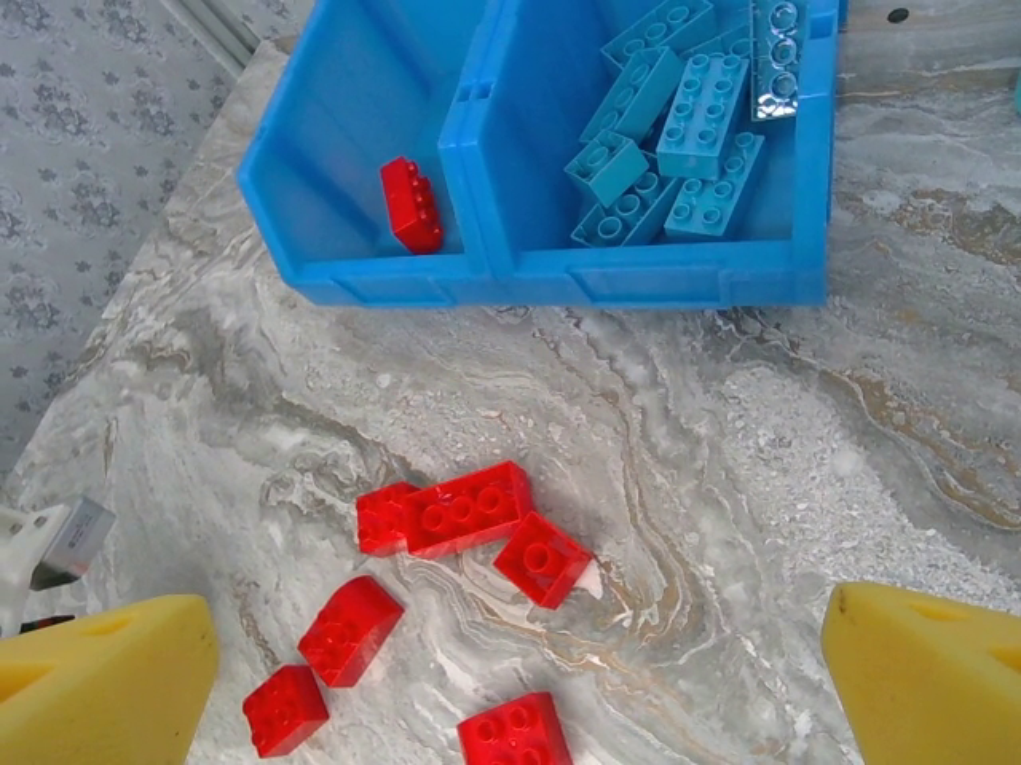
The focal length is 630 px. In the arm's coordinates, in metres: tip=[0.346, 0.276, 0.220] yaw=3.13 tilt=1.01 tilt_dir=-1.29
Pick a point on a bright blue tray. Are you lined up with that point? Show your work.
Bright blue tray: pixel (476, 88)
Going straight down, the gripper lands at: (727, 681)
Offset right in the picture ≈ -0.052 m
Offset up in the picture ≈ 0.248 m
Picture right, in the arm's axes = (cos(yaw), sin(yaw)) = (cos(3.13), sin(3.13)) = (-1.000, 0.012)
Picture up, in the arm's axes = (-sin(yaw), cos(yaw)) = (-0.012, -1.000)
Move = offset right * picture right + offset up * picture up = -0.052 * (-1.000, 0.012) + 0.248 * (-0.012, -1.000) = (0.049, -0.249) m
New position = tip + move = (0.346, 0.276) + (0.049, -0.249) = (0.395, 0.027) m
Length of the move = sqrt(0.049^2 + (-0.249)^2) = 0.254 m
Lined up (within 0.02 m)? 0.254 >= 0.02, so no
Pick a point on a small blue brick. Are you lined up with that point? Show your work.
Small blue brick: pixel (704, 112)
Going straight down, the gripper lands at: (727, 681)
Offset right in the picture ≈ 0.042 m (measured in the arm's xy plane; from this camera angle, the point appears left of the landing spot)
Offset up in the picture ≈ 0.252 m
Picture right, in the arm's axes = (cos(yaw), sin(yaw)) = (cos(3.13), sin(3.13)) = (-1.000, 0.012)
Picture up, in the arm's axes = (-sin(yaw), cos(yaw)) = (-0.012, -1.000)
Move = offset right * picture right + offset up * picture up = 0.042 * (-1.000, 0.012) + 0.252 * (-0.012, -1.000) = (-0.045, -0.251) m
New position = tip + move = (0.346, 0.276) + (-0.045, -0.251) = (0.301, 0.025) m
Length of the move = sqrt((-0.045)^2 + (-0.251)^2) = 0.255 m
Lined up (within 0.02 m)? 0.255 >= 0.02, so no
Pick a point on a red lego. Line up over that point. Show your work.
Red lego: pixel (284, 710)
Going straight down, the gripper lands at: (727, 681)
Offset right in the picture ≈ -0.212 m
Offset up in the picture ≈ -0.006 m
Picture right, in the arm's axes = (cos(yaw), sin(yaw)) = (cos(3.13), sin(3.13)) = (-1.000, 0.012)
Picture up, in the arm's axes = (-sin(yaw), cos(yaw)) = (-0.012, -1.000)
Move = offset right * picture right + offset up * picture up = -0.212 * (-1.000, 0.012) + (-0.006) * (-0.012, -1.000) = (0.212, 0.003) m
New position = tip + move = (0.346, 0.276) + (0.212, 0.003) = (0.558, 0.279) m
Length of the move = sqrt(0.212^2 + 0.003^2) = 0.212 m
Lined up before the move (within 0.02 m)? 0.212 >= 0.02, so no
